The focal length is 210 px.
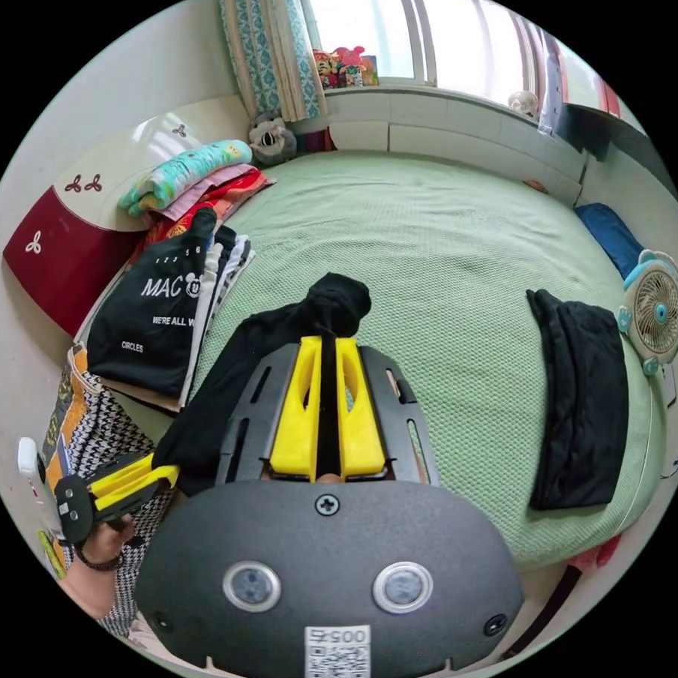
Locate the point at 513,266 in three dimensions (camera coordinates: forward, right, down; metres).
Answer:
(0.369, 0.400, -0.169)

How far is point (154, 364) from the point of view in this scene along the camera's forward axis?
27.8cm

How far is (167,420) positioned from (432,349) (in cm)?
47.7

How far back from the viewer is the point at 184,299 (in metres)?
0.298

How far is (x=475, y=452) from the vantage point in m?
0.217

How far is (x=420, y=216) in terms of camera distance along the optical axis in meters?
0.505

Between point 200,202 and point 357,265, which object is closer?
point 357,265

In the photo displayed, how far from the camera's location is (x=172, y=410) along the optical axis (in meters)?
0.277

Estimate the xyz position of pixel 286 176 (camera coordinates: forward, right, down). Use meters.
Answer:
(0.858, -0.257, -0.817)

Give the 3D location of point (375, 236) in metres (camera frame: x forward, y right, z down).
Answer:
(0.456, 0.085, -0.240)

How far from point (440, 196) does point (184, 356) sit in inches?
34.61

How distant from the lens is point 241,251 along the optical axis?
1.354ft

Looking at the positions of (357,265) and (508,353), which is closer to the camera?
(508,353)

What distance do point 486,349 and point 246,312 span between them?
1.406 feet

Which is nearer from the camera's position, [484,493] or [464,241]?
[484,493]

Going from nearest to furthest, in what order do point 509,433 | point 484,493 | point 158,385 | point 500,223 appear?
point 484,493
point 509,433
point 158,385
point 500,223

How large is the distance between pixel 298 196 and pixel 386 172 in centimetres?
44.6

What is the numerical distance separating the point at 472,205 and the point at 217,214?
89.6cm

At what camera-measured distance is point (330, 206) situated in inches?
22.62

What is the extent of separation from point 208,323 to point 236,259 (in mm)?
154

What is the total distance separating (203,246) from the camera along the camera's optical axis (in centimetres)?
31.6

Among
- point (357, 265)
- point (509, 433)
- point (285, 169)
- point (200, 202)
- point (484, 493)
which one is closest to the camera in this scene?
point (484, 493)

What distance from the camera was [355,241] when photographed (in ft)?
1.479
